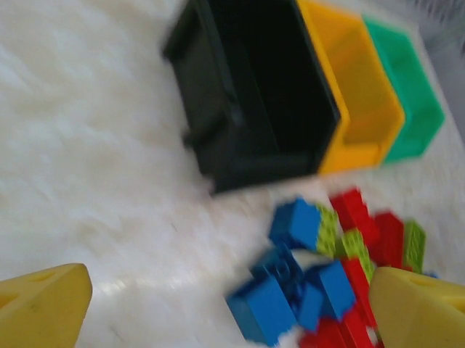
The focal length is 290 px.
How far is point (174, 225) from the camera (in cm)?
22.6
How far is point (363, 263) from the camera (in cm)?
29.6
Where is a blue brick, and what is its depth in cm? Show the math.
Pixel: (259, 306)
Opposite edges: (237, 325), (286, 300)
Apparent size = √((286 - 237)² + (325 - 300)²) = 55 px
Real size ≈ 4.3 cm
Depth = focal length · real size / apparent size = 290 · 4.3 / 55 = 22.7 cm
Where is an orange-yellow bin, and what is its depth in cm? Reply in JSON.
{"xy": [372, 121], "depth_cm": 34.4}
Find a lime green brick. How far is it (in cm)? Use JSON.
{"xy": [414, 233], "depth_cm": 35.6}
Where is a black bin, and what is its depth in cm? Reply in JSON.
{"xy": [262, 112], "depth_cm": 31.5}
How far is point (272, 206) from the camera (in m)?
0.284
